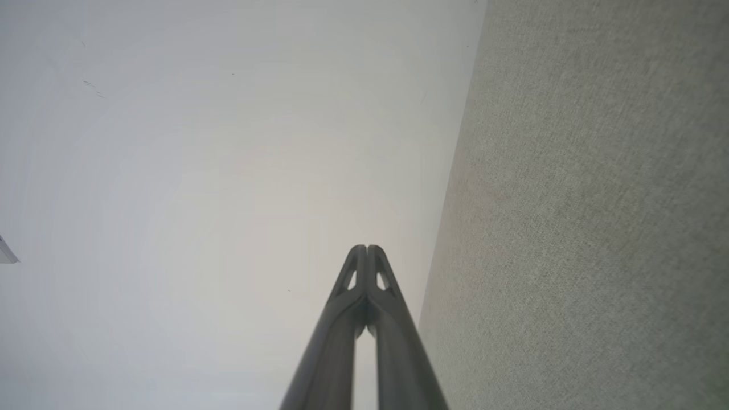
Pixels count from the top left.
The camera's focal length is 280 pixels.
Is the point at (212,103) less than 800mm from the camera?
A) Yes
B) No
A
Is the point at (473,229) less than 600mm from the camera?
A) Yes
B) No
A
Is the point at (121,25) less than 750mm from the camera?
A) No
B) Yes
B
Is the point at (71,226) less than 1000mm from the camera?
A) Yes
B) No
A
